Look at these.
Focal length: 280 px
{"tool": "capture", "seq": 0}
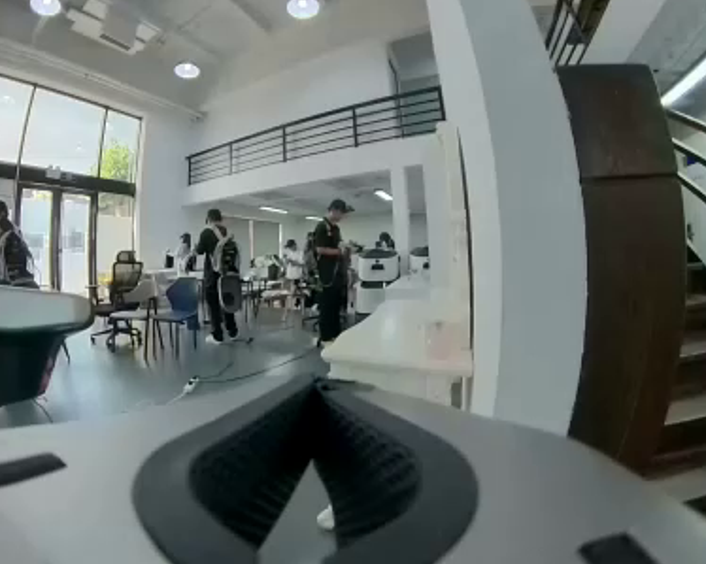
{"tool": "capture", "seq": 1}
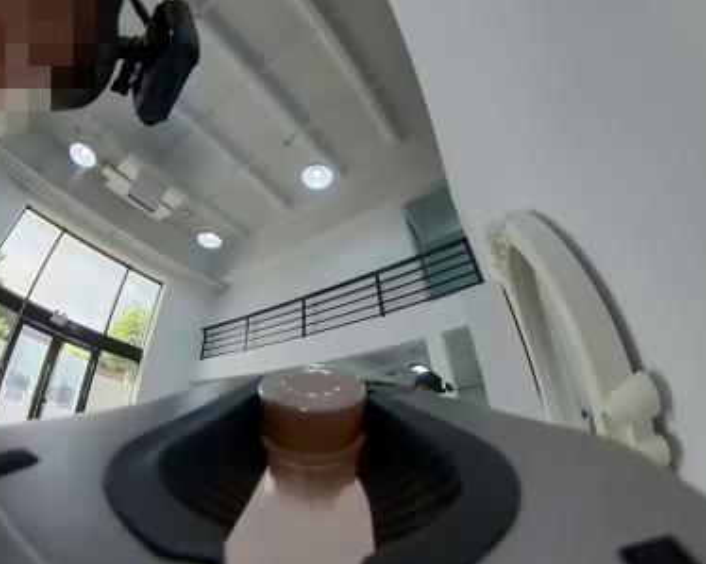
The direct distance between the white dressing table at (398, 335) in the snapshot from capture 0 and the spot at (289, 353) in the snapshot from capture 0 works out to two hundred twenty centimetres.
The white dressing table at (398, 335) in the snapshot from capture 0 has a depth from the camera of one hundred fourteen centimetres.
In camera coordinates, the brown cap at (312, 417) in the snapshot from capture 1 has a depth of nine centimetres.
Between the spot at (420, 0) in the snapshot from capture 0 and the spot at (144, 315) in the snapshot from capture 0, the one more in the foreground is the spot at (144, 315) in the snapshot from capture 0.
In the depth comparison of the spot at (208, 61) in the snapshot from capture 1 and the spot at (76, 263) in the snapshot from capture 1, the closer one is the spot at (208, 61) in the snapshot from capture 1.
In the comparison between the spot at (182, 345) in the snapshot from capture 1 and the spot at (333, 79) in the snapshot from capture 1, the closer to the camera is the spot at (333, 79) in the snapshot from capture 1.
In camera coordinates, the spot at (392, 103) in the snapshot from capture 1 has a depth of four hundred sixty centimetres.
